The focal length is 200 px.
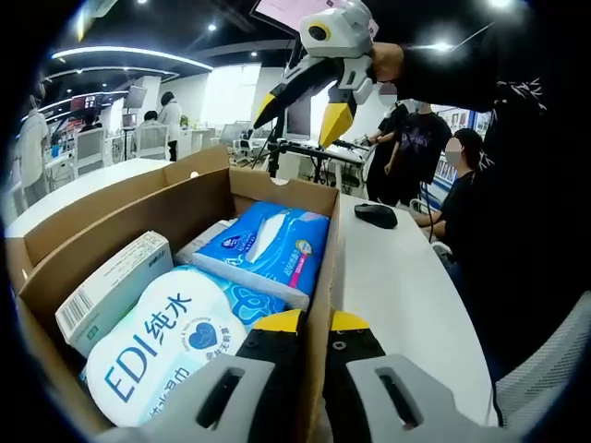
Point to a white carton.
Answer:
(111, 291)

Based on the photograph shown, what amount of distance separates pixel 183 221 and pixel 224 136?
4140mm

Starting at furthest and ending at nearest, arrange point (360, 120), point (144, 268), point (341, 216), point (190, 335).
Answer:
point (360, 120)
point (341, 216)
point (144, 268)
point (190, 335)

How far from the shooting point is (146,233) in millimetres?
117

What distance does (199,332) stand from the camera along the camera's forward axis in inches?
2.82

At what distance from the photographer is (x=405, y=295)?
20.9 centimetres

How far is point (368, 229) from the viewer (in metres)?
0.363

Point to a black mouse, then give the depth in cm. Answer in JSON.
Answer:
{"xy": [376, 215], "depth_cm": 38.3}

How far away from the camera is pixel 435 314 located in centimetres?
18.2

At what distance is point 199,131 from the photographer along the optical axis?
11.067 feet

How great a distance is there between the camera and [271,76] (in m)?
3.394

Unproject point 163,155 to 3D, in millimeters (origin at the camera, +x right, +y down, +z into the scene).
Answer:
(-1723, -836, 1777)

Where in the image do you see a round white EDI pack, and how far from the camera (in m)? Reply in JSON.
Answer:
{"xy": [162, 346], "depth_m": 0.057}

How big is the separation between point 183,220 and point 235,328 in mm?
140

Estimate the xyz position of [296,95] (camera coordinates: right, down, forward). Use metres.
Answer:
(-0.012, -0.163, 0.207)

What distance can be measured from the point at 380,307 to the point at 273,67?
487.5 cm

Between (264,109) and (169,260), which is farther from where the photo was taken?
(264,109)

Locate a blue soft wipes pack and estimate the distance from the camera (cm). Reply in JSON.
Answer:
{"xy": [268, 247], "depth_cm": 15.4}

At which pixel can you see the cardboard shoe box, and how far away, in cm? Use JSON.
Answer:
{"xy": [185, 208], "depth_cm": 17.1}

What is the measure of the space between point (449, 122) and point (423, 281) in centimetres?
269.3

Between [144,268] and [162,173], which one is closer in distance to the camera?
[144,268]

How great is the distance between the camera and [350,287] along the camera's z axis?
21.1 centimetres
